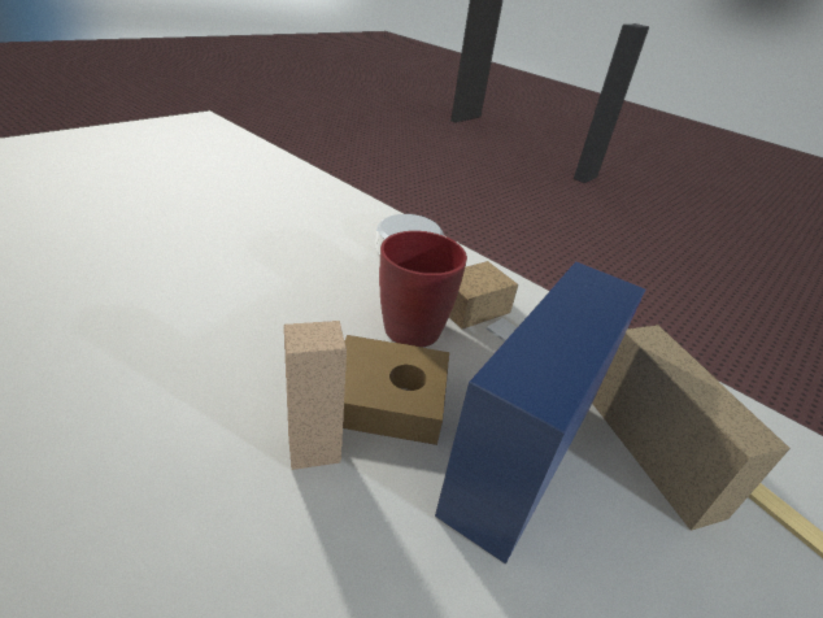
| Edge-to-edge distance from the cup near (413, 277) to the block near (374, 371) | 2.5 cm |
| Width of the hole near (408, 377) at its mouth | 3.2 cm |
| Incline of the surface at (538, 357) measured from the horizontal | 0 deg |
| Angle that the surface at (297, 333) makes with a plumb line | 90 deg |
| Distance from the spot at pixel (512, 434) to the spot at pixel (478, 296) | 25.9 cm |
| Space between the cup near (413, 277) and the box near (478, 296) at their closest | 1.0 cm |
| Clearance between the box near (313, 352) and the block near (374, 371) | 0.5 cm |
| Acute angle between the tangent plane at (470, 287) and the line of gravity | 90 deg |
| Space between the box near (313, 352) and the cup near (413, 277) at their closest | 11.6 cm |
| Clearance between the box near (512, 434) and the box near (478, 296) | 9.4 cm |
